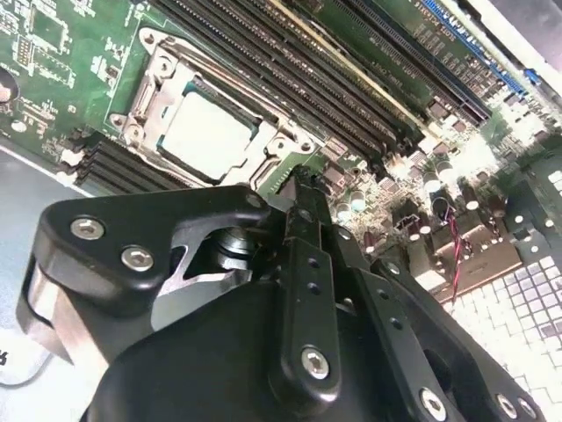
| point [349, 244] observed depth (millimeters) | 117 |
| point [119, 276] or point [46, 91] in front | point [119, 276] |
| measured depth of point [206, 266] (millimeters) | 105 |
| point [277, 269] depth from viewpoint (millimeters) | 94 |
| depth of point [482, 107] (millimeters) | 153 |
